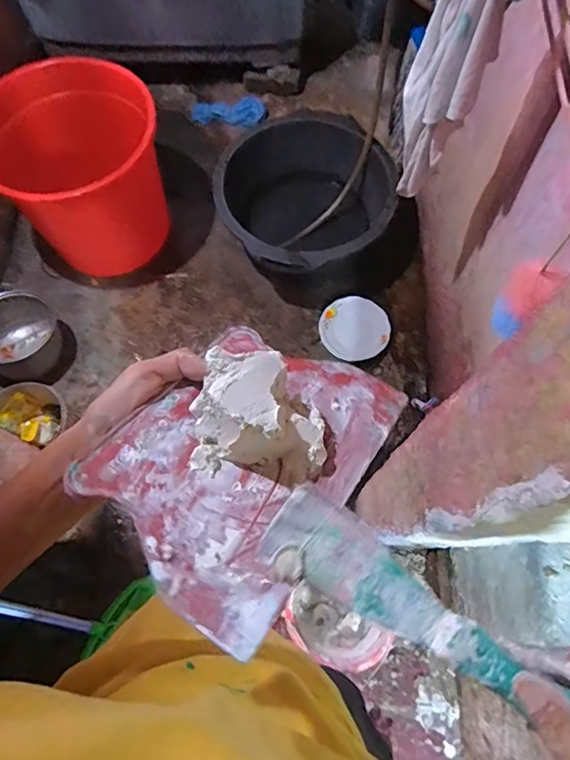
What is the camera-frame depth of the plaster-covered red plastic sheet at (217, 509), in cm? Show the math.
Edges: (360, 369), (197, 629)
Actual size parallel to the image plane: about 18.8 cm
Size in the image = sqrt((360 - 197)^2 + (629 - 369)^2) = 307 px
Focal length: about 510 px
Distance = focal length * actual size / size in the image = 510 * 18.8 / 307 = 31.2 cm
